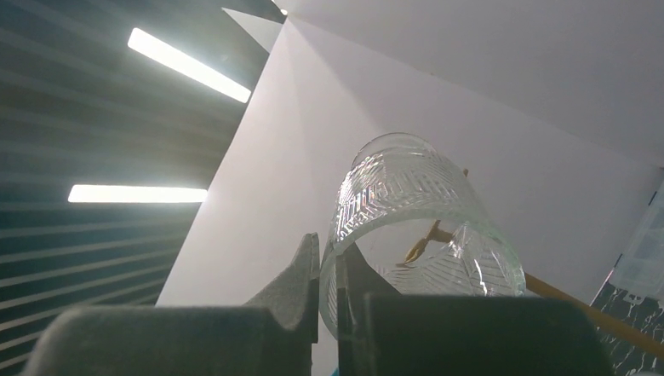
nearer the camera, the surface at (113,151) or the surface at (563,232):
The surface at (563,232)
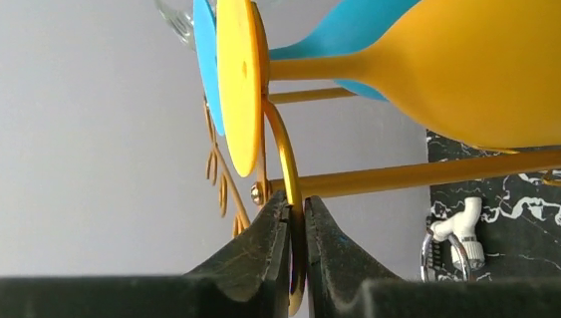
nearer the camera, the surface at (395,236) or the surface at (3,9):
The surface at (3,9)
